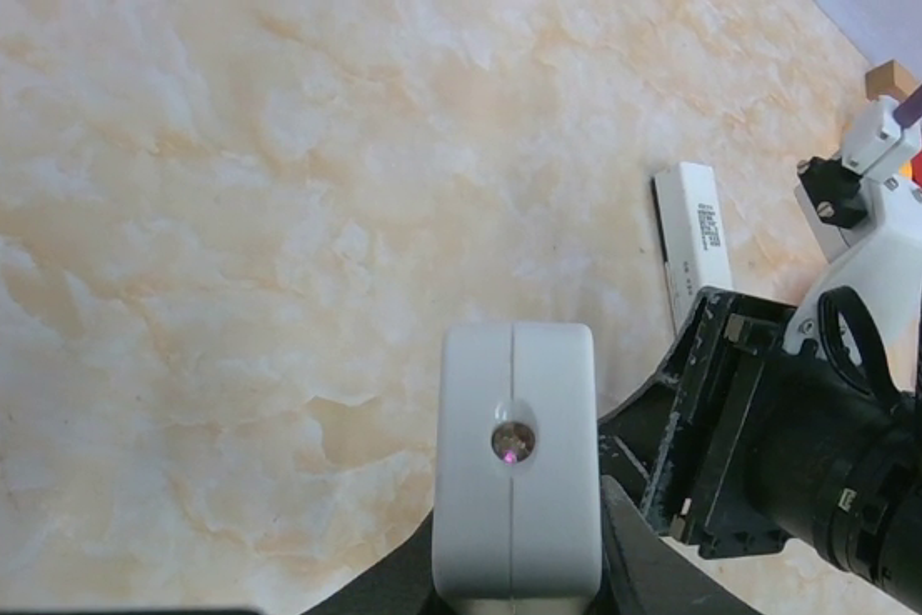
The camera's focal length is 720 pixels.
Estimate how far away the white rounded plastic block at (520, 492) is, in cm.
9.2
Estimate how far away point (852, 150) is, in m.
0.230
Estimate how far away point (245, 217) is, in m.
0.275
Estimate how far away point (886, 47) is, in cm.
62.2
